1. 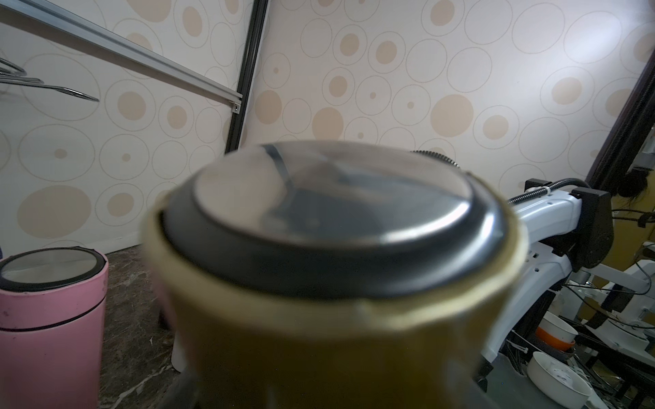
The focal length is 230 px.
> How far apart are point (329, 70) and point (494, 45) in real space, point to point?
Around 432 mm, point to point.
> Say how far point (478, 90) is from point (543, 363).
Best guess: 659 mm.
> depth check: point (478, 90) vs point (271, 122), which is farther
I'd go with point (271, 122).
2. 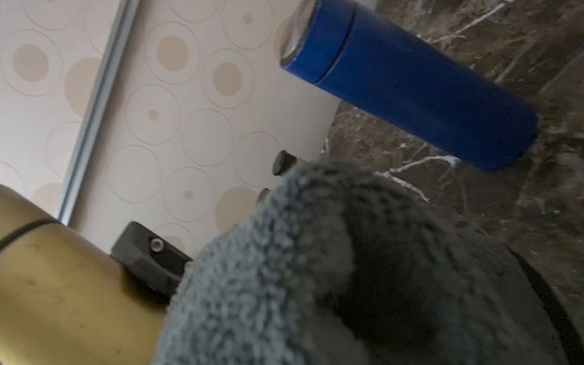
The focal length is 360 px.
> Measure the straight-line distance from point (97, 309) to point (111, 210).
~603 mm
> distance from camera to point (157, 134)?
656 mm from the camera.
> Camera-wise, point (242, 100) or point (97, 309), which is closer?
Going with point (97, 309).
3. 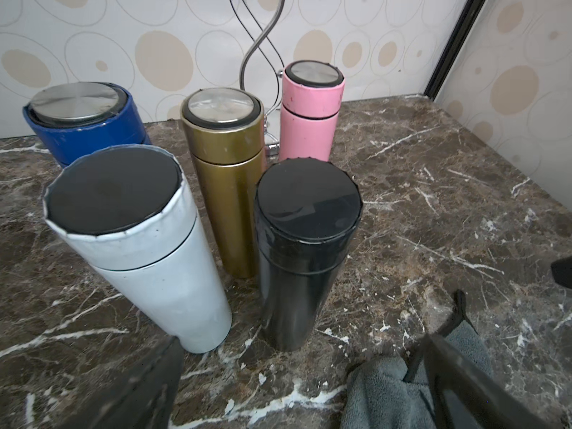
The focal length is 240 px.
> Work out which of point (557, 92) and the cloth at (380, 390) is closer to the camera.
The cloth at (380, 390) is the nearer one.
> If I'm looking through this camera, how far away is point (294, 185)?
It's about 137 mm away.
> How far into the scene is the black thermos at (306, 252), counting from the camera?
122 mm.
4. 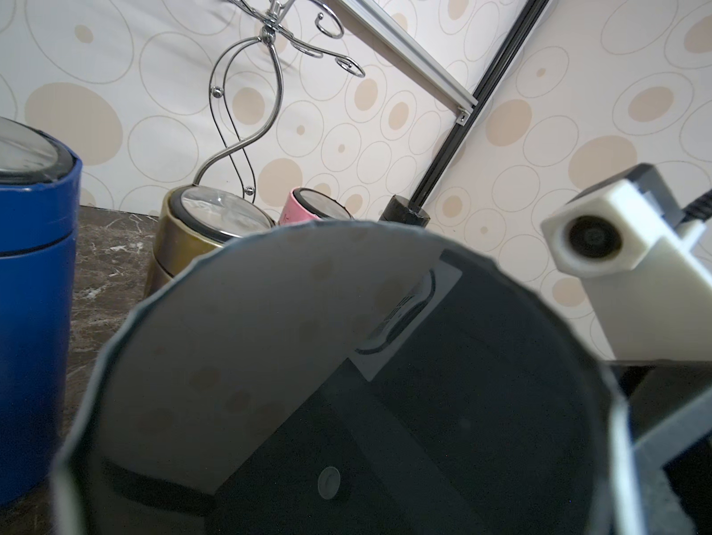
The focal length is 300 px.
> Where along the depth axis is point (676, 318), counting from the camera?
About 127 mm.
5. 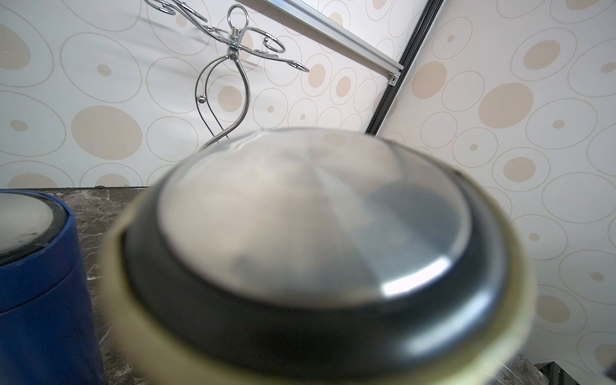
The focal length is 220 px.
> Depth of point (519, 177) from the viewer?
It's about 536 mm away.
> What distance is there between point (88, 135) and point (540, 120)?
My estimate is 971 mm.
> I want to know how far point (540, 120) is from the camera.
The depth is 502 mm.
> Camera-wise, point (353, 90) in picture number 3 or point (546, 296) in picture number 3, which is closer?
Point (546, 296) in picture number 3, I think.
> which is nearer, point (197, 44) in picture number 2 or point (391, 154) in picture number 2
Point (391, 154) in picture number 2.
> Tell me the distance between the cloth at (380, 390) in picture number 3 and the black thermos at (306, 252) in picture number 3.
About 185 mm apart.
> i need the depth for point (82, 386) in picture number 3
Close to 261 mm.
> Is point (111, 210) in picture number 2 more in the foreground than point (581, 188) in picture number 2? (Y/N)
N
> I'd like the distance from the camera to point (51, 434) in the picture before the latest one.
It's 183 mm away.
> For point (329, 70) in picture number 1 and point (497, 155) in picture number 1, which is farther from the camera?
The farther one is point (329, 70) in picture number 1.
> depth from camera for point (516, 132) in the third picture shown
Point (516, 132) in the third picture shown sits about 572 mm away.
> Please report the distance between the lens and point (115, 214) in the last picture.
Approximately 398 mm.
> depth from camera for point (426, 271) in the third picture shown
Estimated at 356 mm.
